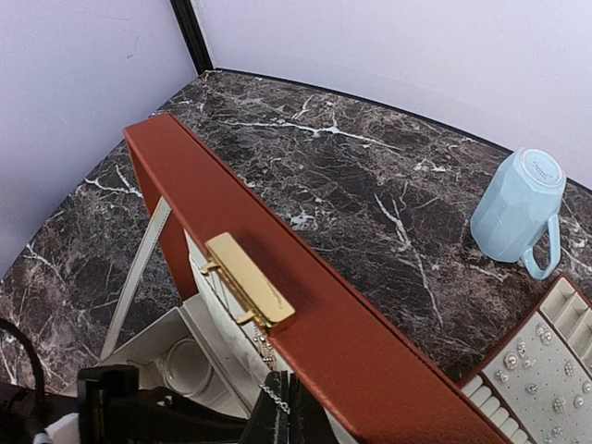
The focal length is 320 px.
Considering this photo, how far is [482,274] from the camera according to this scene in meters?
0.290

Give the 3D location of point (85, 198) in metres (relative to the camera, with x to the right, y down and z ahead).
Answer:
(-0.338, -0.041, 0.458)

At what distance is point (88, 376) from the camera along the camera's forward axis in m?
0.123

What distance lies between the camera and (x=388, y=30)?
0.380 metres

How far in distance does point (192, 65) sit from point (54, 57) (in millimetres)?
329

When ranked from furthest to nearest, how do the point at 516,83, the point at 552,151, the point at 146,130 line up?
the point at 552,151, the point at 516,83, the point at 146,130

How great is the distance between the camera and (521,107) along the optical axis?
1.104 ft

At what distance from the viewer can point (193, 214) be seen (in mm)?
112

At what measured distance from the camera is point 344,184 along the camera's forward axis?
1.261 ft

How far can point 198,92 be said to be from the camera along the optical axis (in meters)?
0.570

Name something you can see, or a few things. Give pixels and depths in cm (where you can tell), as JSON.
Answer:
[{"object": "gold clasp", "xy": [251, 278], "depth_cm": 8.8}, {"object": "pale blue mug", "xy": [518, 208], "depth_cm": 23.5}, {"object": "cream slotted tray", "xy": [546, 365], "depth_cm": 20.4}, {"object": "silver chain", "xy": [276, 397]}]

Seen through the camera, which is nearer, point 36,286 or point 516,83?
point 516,83

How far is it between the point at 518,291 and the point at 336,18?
1.453ft

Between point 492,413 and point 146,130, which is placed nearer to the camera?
point 146,130

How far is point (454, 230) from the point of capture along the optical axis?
32.5cm

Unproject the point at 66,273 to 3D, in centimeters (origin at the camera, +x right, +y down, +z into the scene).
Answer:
(-31.8, 7.2, 37.6)

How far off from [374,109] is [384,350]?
0.447 m

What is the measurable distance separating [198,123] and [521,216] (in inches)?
19.10
